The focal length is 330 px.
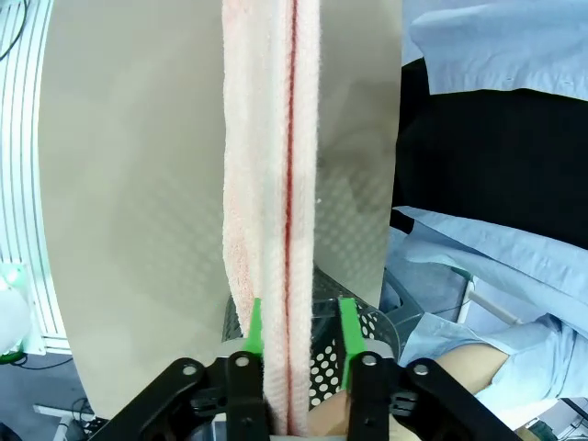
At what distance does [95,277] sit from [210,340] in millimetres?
225

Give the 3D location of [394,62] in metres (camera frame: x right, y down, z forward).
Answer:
(0.165, -0.279, 0.495)

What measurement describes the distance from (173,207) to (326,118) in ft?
0.888

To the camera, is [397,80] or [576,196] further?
[397,80]

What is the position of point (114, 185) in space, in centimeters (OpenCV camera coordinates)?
(-27.3, -6.3, 44.2)

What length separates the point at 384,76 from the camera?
0.498 metres

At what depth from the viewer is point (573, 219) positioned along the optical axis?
272mm

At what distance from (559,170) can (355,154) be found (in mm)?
313

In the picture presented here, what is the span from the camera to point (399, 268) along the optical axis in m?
1.621

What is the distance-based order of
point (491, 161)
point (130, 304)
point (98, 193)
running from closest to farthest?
1. point (491, 161)
2. point (98, 193)
3. point (130, 304)

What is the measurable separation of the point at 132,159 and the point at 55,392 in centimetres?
183.8

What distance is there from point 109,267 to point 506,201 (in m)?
0.578

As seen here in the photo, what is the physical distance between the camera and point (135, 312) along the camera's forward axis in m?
0.497

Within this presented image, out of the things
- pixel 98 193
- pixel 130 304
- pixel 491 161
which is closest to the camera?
pixel 491 161

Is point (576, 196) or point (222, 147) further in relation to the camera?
point (222, 147)

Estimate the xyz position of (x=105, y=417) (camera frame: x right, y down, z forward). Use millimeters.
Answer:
(-404, 401, 533)

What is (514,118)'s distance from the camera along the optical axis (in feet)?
1.113

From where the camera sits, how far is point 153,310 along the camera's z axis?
19.80 inches

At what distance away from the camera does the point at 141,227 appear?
1.534ft

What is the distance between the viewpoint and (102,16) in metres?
0.369

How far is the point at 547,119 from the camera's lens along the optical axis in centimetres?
29.5

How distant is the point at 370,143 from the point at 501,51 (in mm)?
258
